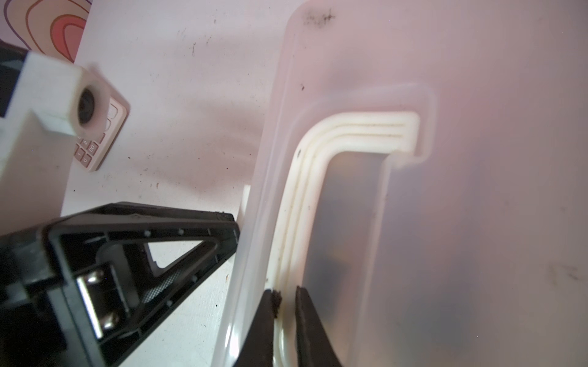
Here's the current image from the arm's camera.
(1) how far do I still have to push forward to be even with the white handle at pixel <359, 127>
I need it in m. Digits only.
Solution: 0.034
(2) the move, not forward, that aims the claw at the white handle at pixel <359, 127>, in m? Digits only. Use signs: + is right and up.
Solution: +0.037, +0.066
